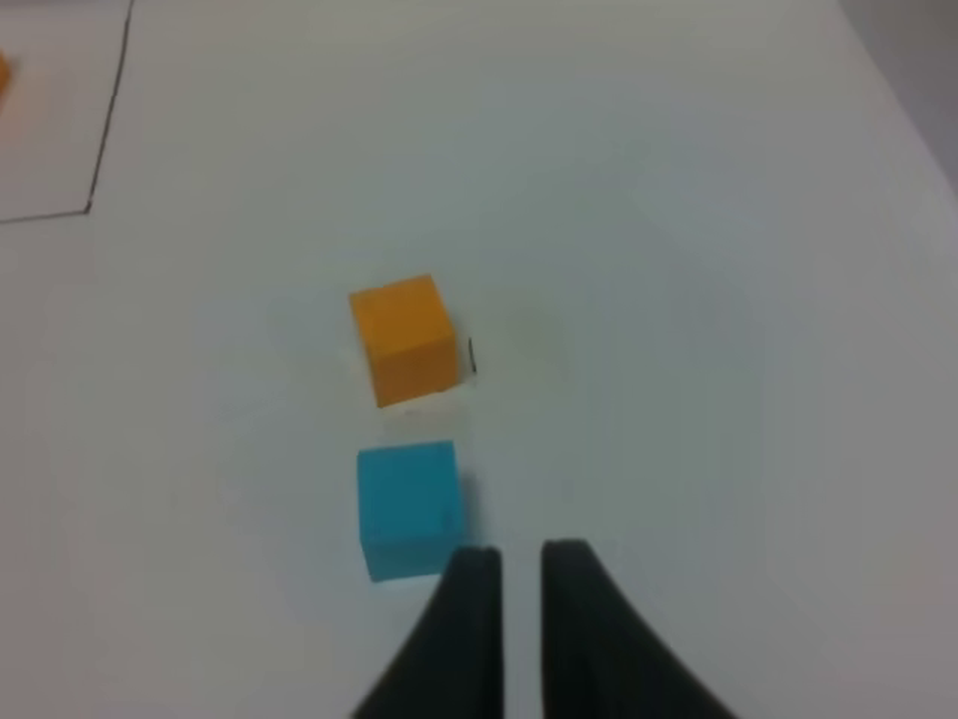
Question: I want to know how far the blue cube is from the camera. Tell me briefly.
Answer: The depth is 13.8 inches.

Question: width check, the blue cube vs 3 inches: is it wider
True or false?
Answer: False.

